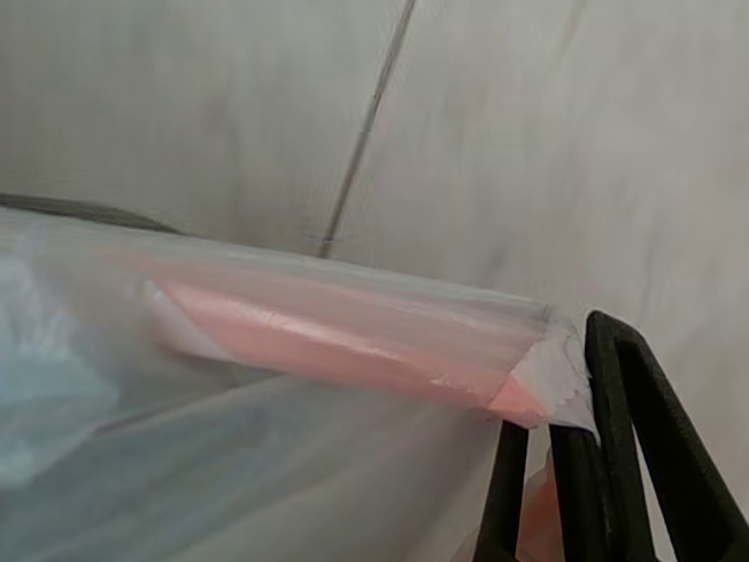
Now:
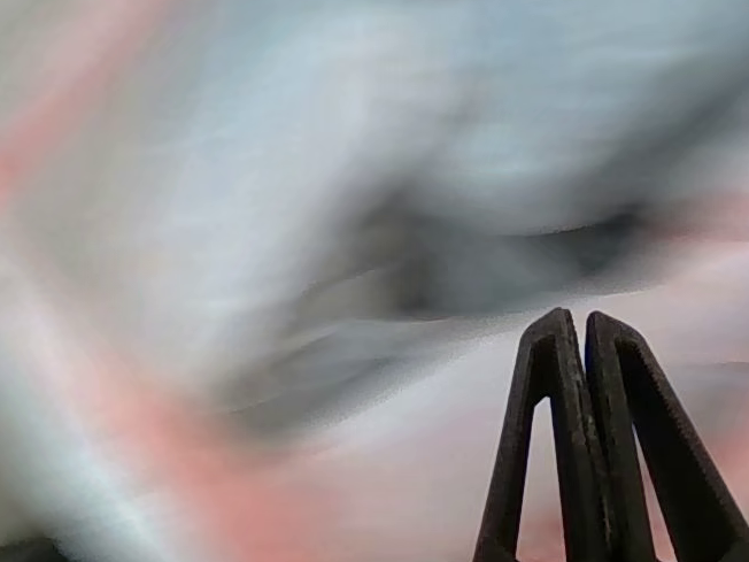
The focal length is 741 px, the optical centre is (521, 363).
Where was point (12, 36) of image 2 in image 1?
out of view
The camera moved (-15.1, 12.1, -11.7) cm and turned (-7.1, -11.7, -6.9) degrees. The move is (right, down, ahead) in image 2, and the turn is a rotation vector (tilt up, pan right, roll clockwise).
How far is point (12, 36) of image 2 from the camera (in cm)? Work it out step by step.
In image 1: out of view, so can't triangulate
Estimated depth ≈ 50.0 cm
